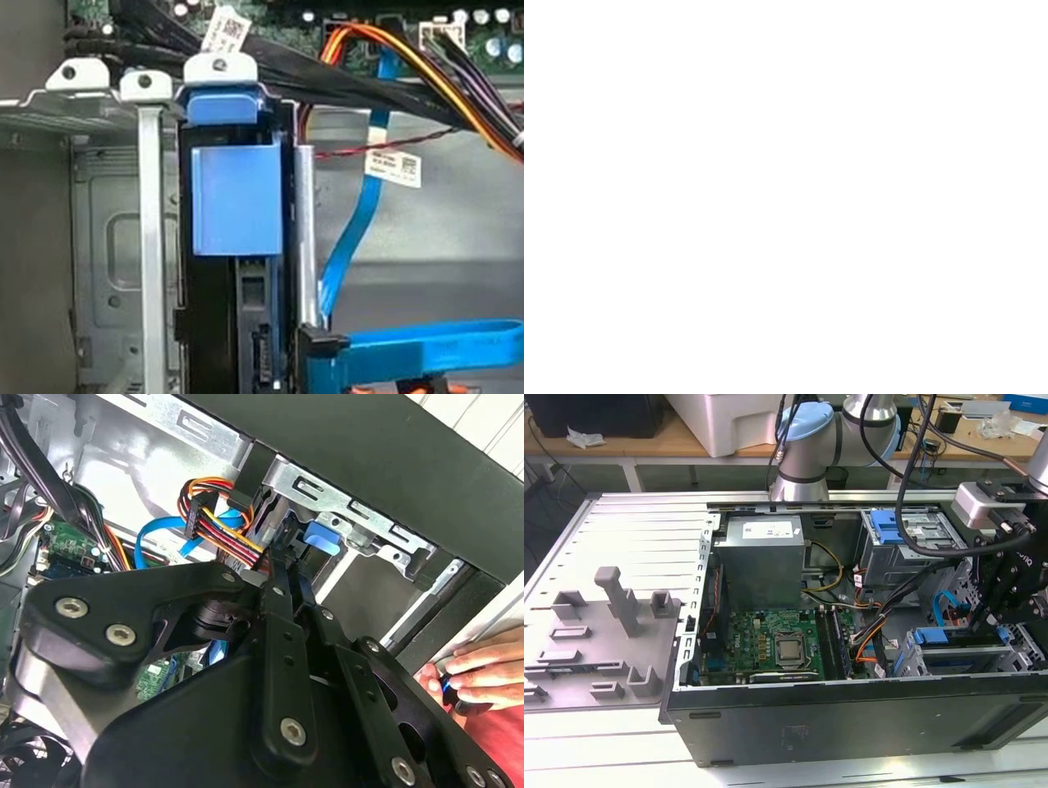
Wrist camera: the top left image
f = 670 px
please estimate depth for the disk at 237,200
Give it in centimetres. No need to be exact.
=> It's about 16 cm away.
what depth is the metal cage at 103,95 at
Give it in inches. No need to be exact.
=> I'd estimate 6 in.
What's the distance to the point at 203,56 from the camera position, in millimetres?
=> It's 159 mm away.
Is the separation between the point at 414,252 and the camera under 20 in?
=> Yes
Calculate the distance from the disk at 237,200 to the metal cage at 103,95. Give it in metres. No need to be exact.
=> ~0.04 m
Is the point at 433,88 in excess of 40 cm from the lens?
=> No
